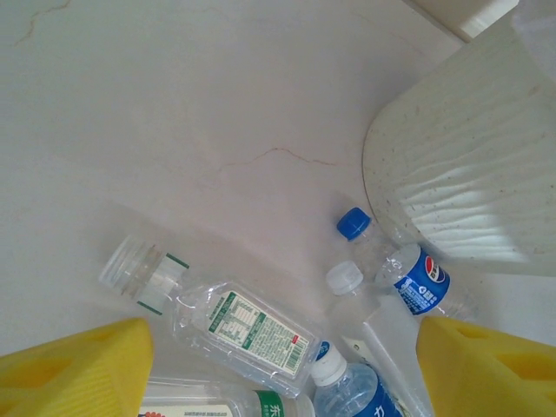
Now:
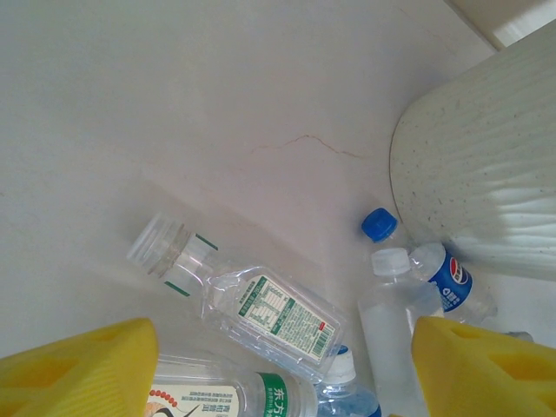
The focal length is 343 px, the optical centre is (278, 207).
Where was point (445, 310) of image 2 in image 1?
[420, 312]
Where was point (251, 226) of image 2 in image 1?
[225, 242]
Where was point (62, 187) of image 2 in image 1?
[34, 216]
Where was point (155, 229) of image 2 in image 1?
[123, 253]
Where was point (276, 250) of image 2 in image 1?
[252, 264]
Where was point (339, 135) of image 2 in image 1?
[310, 147]
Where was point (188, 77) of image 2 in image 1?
[156, 102]
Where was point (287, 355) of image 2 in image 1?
[260, 370]
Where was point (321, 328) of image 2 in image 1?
[294, 341]
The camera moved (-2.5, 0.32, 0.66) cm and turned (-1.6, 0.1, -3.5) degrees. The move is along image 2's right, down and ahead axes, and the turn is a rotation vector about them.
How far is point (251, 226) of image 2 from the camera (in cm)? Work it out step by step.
Same point in image 1: (225, 242)
Lens distortion: small
Without the rotation = (225, 242) rotated by (1.6, -0.1, 3.5) degrees = (223, 229)
Disparity in x = 223 − 251 = -28 px
Pixels from centre = 223 − 278 = -55 px
Depth = (focal length × move right − pixels from centre × move ahead) ÷ disparity = (343 × (-2.5) − (-55) × 0.66) ÷ (-28) = (-857.5 − (-36.3)) ÷ (-28) = -821.2 ÷ (-28) = 29.3 cm
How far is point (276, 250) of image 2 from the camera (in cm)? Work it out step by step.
Same point in image 1: (252, 264)
Lens distortion: small
Without the rotation = (252, 264) rotated by (1.6, -0.1, 3.5) degrees = (248, 253)
Disparity in x = 248 − 276 = -28 px
Pixels from centre = 248 − 278 = -30 px
Depth = (focal length × move right − pixels from centre × move ahead) ÷ disparity = (343 × (-2.5) − (-30) × 0.66) ÷ (-28) = (-857.5 − (-19.8)) ÷ (-28) = -837.7 ÷ (-28) = 29.9 cm
